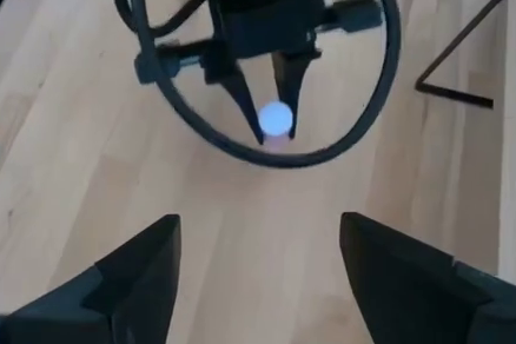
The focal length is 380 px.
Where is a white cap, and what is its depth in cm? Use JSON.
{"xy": [275, 114], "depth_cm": 30.1}
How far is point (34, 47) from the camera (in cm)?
44.2
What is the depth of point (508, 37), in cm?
29.2
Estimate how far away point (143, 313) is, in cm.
7.0
